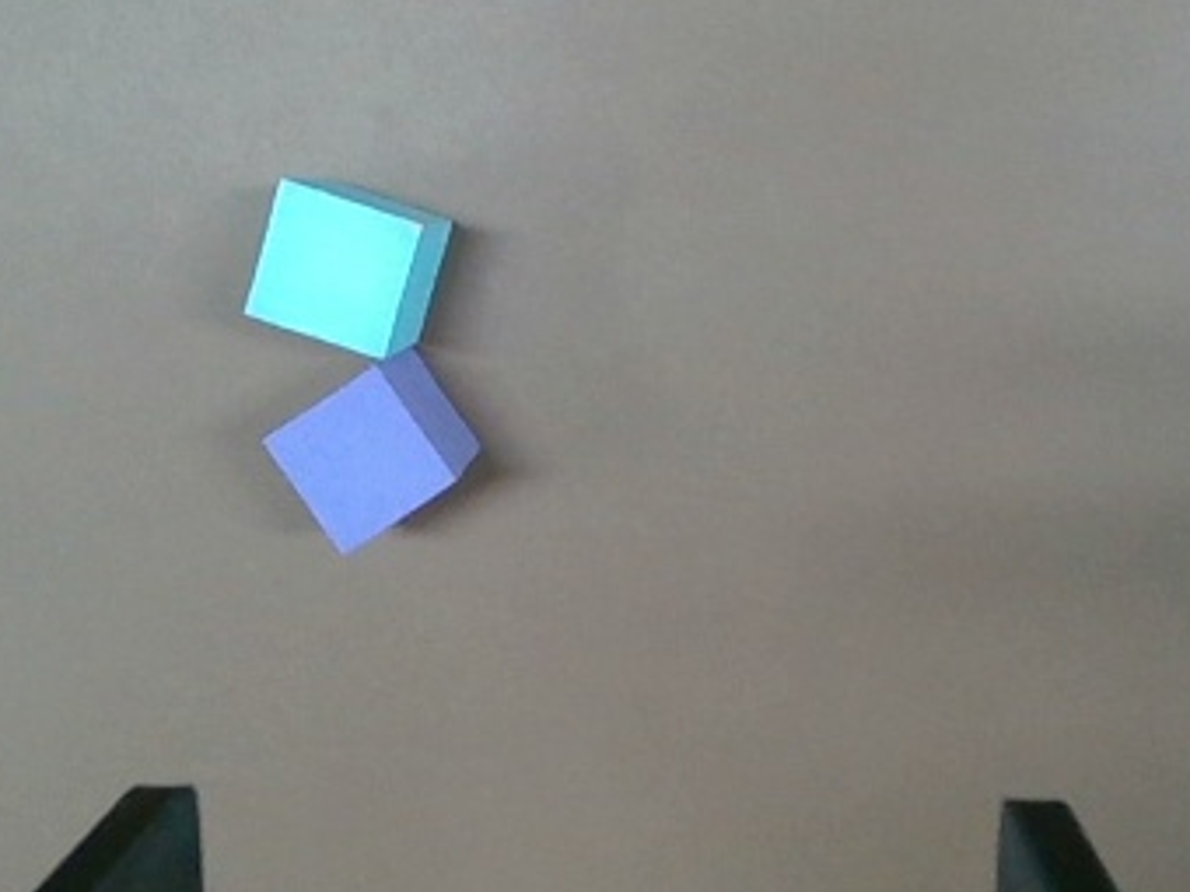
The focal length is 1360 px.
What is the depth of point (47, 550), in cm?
63.7
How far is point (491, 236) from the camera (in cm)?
61.1
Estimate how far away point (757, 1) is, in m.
0.594
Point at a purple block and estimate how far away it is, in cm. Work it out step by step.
Position in the image: (383, 446)
Opposite edges: (303, 498), (449, 401)
Span in pixels = √((449 - 303)² + (498 - 401)²) = 175 px
True span ≈ 7.5 cm
Distance = focal length × true span / span in pixels = 1360 × 7.5 / 175 = 58.3 cm
